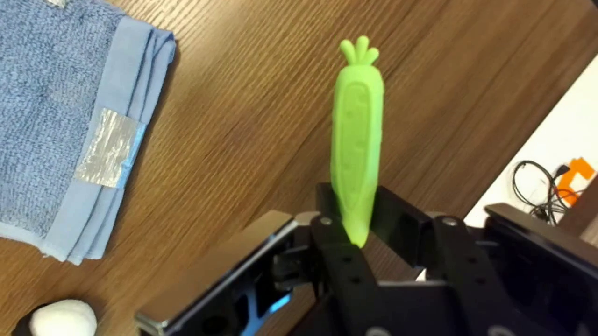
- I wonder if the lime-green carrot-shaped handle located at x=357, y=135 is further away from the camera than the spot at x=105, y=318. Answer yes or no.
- No.
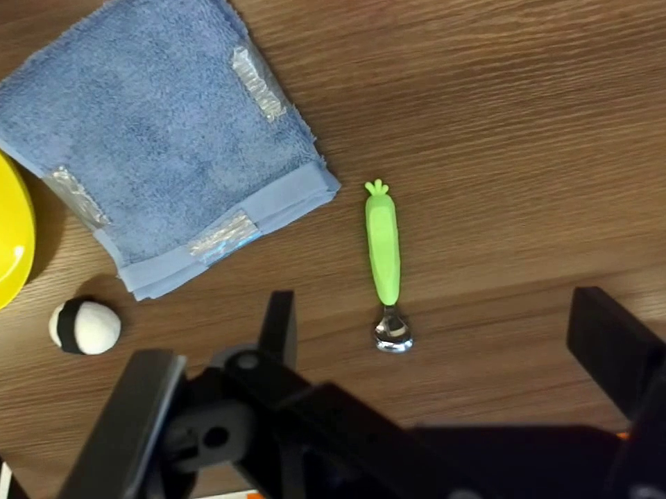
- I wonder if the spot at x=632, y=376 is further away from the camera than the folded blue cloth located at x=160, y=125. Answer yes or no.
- No.
